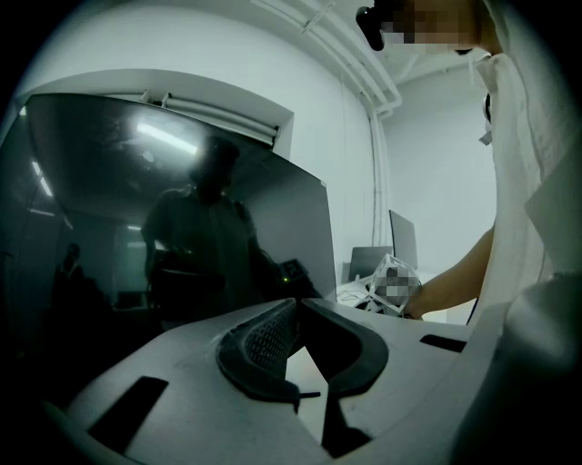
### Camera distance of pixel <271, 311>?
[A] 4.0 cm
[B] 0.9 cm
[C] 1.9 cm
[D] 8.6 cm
[D]

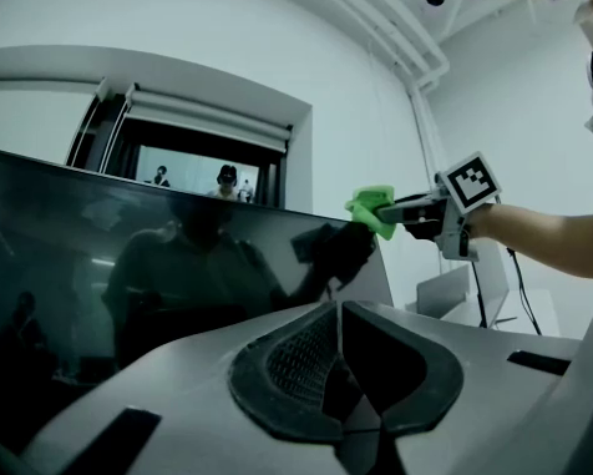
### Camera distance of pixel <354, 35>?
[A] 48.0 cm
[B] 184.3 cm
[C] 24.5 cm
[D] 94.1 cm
[D]

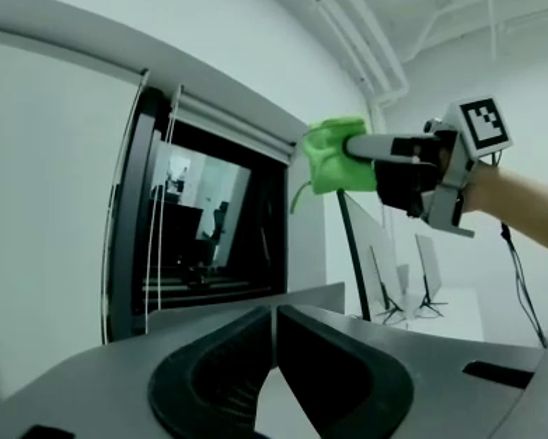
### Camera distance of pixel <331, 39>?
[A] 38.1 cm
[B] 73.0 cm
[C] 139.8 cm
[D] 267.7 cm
[C]

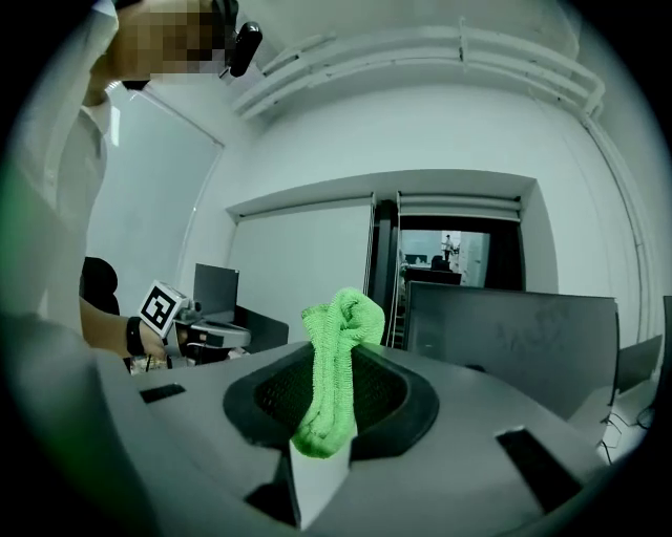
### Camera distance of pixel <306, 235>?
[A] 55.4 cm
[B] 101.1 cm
[B]

